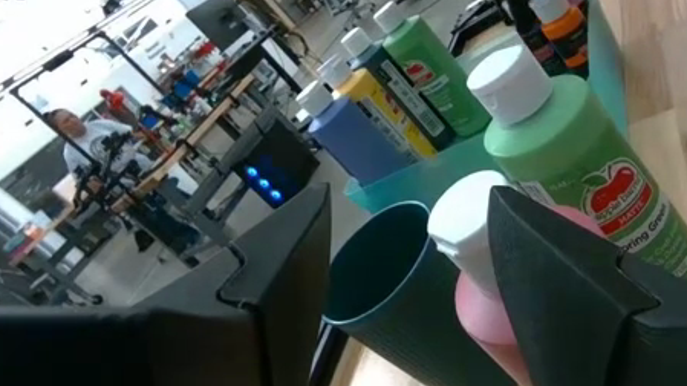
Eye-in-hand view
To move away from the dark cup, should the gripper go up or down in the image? up
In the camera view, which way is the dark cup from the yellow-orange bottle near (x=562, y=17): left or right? left
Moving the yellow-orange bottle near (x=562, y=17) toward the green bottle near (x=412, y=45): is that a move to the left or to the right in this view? left
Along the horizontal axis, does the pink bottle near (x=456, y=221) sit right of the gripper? yep
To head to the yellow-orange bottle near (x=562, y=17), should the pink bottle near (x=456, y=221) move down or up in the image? up
